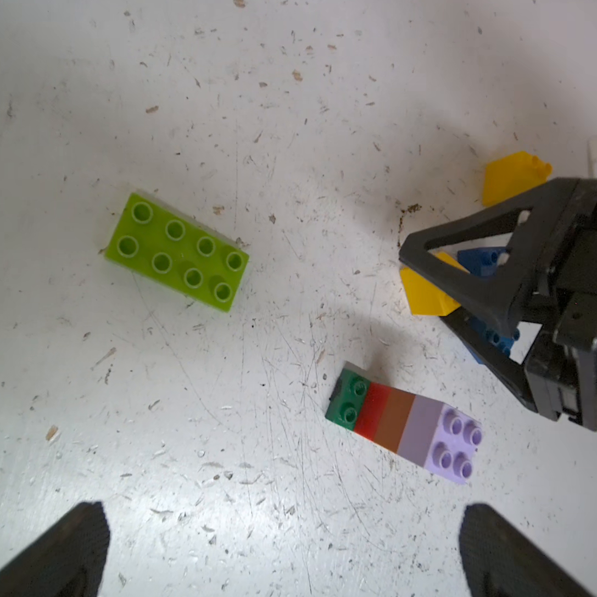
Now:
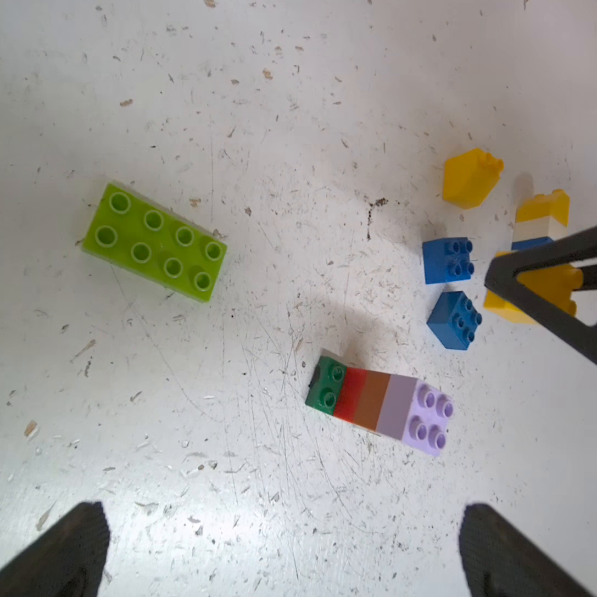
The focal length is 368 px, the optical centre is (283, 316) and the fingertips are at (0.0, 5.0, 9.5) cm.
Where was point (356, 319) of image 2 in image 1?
[382, 331]
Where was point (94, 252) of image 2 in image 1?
[116, 261]
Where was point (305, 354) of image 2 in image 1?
[327, 366]
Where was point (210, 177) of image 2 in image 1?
[234, 184]
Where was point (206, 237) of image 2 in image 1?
[228, 246]
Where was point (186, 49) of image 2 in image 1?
[214, 52]
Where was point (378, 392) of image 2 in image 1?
[402, 412]
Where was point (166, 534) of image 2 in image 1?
[180, 542]
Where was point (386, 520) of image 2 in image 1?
[406, 540]
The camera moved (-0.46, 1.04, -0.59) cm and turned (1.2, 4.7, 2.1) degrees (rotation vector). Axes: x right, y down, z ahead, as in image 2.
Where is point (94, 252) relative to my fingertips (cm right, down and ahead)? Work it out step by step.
In image 1: (116, 261)
Lens distortion: small
Corrected for the turn = (116, 261) rotated by (-1.2, -4.7, -2.1) degrees = (77, 274)
Disparity in y = 274 - 252 = 22 px
Pixels from centre = 274 - 316 = -42 px
Depth = (focal length * move down - pixels from centre * move ahead) / disparity = (368 * 1.04 - (-42) * (-0.59)) / 22 = (382.72 - 24.78) / 22 = 357.94 / 22 = 16.3 cm
Right of the camera = (x - centre x) * depth / focal length = (94 - 283) * 16.3 / 368 = -8.4 cm
Down from the camera = (y - centre y) * depth / focal length = (252 - 316) * 16.3 / 368 = -2.8 cm
Offset = (right, down, depth) - fingertips = (-8.4, -2.8, 16.3) - (0.0, 5.0, 9.5) = (-8.4, -7.8, 6.8) cm
Between the fingers? no
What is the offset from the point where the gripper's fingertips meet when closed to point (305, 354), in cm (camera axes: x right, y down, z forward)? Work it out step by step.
In image 1: (327, 366)
Lens distortion: small
Corrected for the turn = (327, 366) rotated by (-1.2, -4.7, -2.1) degrees = (299, 372)
Disparity in y = 372 - 354 = 18 px
Pixels from centre = 372 - 316 = 56 px
Depth = (focal length * move down - pixels from centre * move ahead) / disparity = (368 * 1.04 - 56 * (-0.59)) / 18 = (382.72 - (-33.04)) / 18 = 415.76 / 18 = 23.1 cm
Right of the camera: about 1.4 cm
Down from the camera: about 2.2 cm
Offset = (right, down, depth) - fingertips = (1.4, 2.2, 23.1) - (0.0, 5.0, 9.5) = (1.4, -2.8, 13.6) cm
Between the fingers? no
